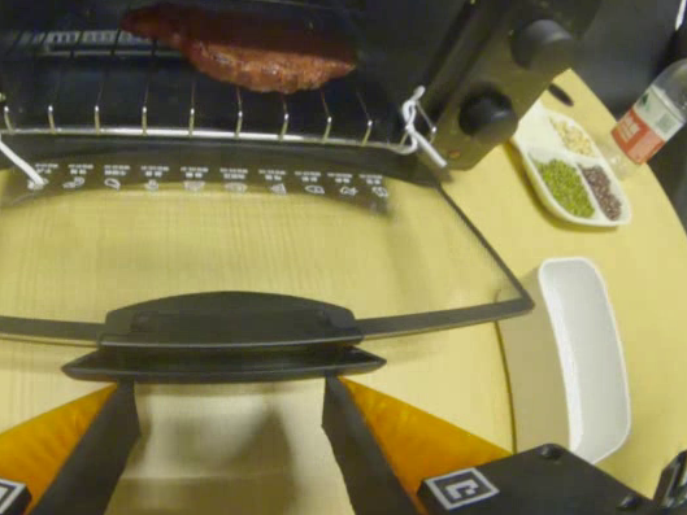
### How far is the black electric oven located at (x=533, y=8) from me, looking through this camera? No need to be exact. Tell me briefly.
16 cm.

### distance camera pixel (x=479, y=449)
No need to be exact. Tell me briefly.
Maybe 10 cm.

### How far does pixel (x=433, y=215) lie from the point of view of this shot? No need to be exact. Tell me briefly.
That's 28 cm.

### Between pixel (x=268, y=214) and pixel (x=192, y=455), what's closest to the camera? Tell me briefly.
Pixel (x=192, y=455) is closest.

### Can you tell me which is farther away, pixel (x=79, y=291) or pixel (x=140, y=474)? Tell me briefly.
Looks like pixel (x=79, y=291).

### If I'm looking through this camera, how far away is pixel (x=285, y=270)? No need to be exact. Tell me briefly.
Roughly 22 cm.

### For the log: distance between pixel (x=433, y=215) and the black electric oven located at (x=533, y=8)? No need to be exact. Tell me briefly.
Just about 16 cm.

